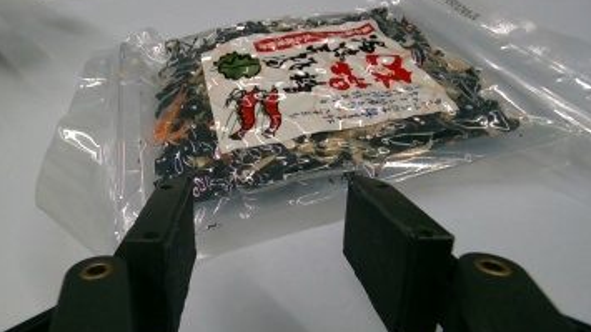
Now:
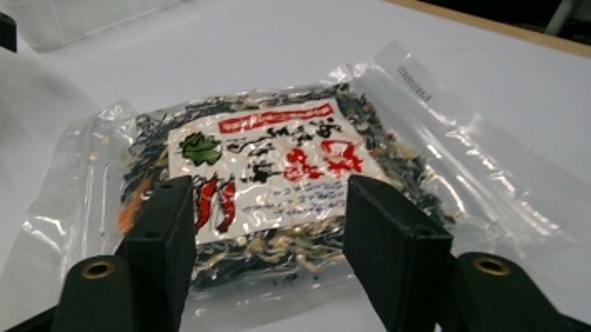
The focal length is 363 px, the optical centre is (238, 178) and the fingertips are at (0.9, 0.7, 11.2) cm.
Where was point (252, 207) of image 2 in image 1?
[299, 113]
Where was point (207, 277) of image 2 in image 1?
[257, 178]
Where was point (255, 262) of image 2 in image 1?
[307, 163]
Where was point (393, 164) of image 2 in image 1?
[445, 74]
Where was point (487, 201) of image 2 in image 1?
[556, 102]
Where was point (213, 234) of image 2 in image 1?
[260, 139]
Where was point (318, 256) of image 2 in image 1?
[376, 154]
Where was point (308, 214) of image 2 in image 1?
[360, 118]
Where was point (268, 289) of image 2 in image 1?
[325, 186]
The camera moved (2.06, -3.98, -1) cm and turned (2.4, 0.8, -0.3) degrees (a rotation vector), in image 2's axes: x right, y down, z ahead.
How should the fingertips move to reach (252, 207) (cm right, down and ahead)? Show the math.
Match in image 1: (299, 113)
Lens distortion: small
With the camera's turn undone = (299, 113) rotated by (-2.4, -0.8, 0.3) degrees = (294, 129)
Parallax in y = 129 - 207 = -78 px
Pixels from centre = 129 - 178 = -49 px
Depth = (focal length * move down - pixels from centre * move ahead) / parallax = (363 * (-3.98) - (-49) * (-1)) / (-78) = (-1444.74 - 49) / (-78) = -1493.74 / (-78) = 19.2 cm
Right of the camera = (x - centre x) * depth / focal length = (252 - 238) * 19.2 / 363 = 0.7 cm
Down from the camera = (y - centre y) * depth / focal length = (207 - 178) * 19.2 / 363 = 1.5 cm
Offset = (right, down, depth) - fingertips = (0.7, 1.5, 19.2) - (0.9, 0.7, 11.2) = (-0.2, 0.8, 8.0) cm
Between the fingers? no
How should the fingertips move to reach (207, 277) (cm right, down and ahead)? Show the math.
Match in image 1: (257, 178)
Lens distortion: small
With the camera's turn undone = (257, 178) rotated by (-2.4, -0.8, 0.3) degrees = (252, 193)
Parallax in y = 193 - 277 = -84 px
Pixels from centre = 193 - 178 = 15 px
Depth = (focal length * move down - pixels from centre * move ahead) / parallax = (363 * (-3.98) - 15 * (-1)) / (-84) = (-1444.74 - (-15)) / (-84) = -1429.74 / (-84) = 17.0 cm
Right of the camera = (x - centre x) * depth / focal length = (207 - 238) * 17.0 / 363 = -1.5 cm
Down from the camera = (y - centre y) * depth / focal length = (277 - 178) * 17.0 / 363 = 4.6 cm
Offset = (right, down, depth) - fingertips = (-1.5, 4.6, 17.0) - (0.9, 0.7, 11.2) = (-2.4, 3.9, 5.8) cm
Between the fingers? no
